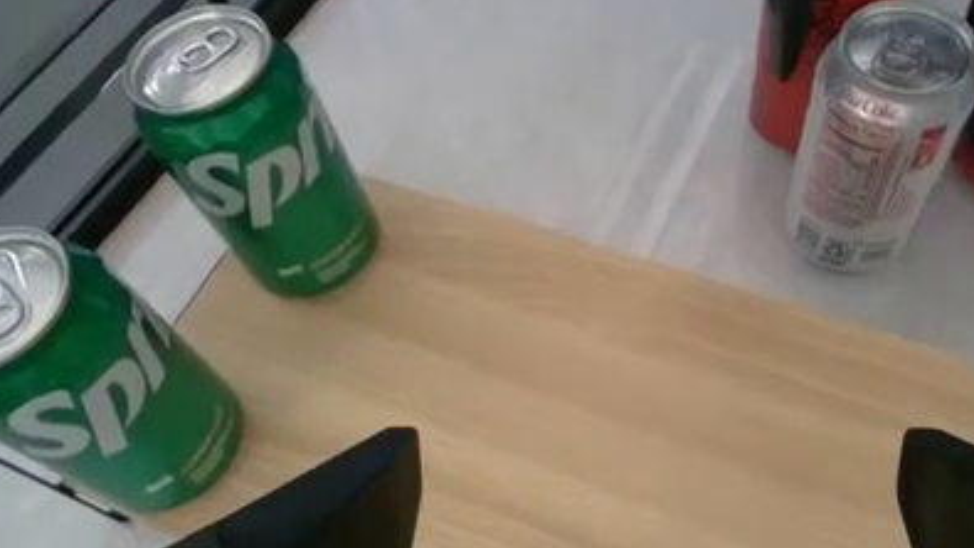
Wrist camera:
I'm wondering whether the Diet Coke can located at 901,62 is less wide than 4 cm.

nope

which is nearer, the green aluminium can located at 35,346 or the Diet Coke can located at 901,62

the green aluminium can

